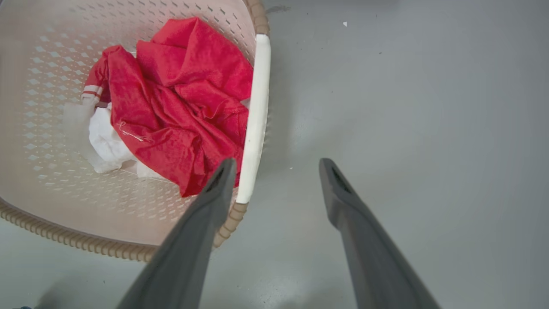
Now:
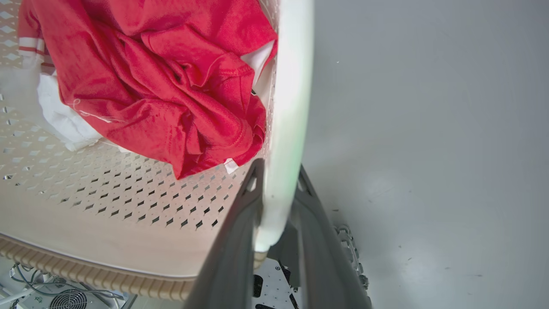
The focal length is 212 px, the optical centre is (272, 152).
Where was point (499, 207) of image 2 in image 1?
out of view
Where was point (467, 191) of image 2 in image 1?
out of view
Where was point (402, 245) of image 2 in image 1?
out of view
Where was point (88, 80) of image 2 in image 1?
moved
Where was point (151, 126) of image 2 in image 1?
moved
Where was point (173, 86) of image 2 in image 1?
moved
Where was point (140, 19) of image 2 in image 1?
moved
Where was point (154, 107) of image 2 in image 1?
moved
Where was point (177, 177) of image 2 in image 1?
moved
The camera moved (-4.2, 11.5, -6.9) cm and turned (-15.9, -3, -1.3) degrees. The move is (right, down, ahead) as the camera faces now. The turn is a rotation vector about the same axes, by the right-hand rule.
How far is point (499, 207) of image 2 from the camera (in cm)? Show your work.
Same point in image 1: out of view, so can't triangulate
Estimated depth ≈ 25.4 cm
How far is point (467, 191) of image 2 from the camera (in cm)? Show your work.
Same point in image 1: out of view, so can't triangulate
Estimated depth ≈ 25.7 cm
